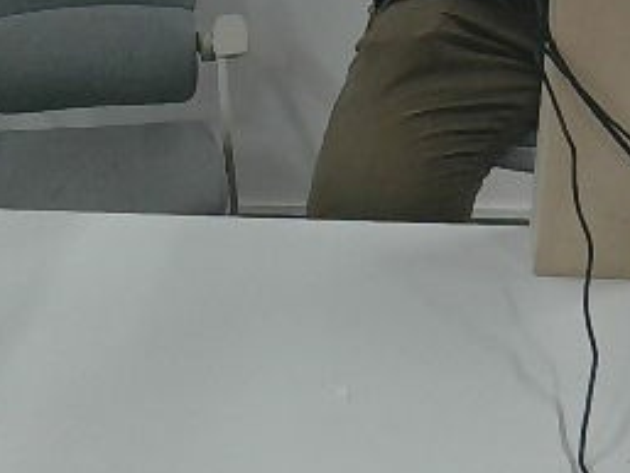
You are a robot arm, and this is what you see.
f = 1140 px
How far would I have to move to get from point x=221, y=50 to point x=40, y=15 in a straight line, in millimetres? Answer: 369mm
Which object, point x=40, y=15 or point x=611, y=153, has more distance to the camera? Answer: Point x=40, y=15.
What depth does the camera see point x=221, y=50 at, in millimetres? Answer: About 1918mm.
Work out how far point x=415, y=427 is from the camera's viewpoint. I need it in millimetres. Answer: It's 837mm away.
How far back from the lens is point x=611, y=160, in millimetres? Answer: It's 957mm away.
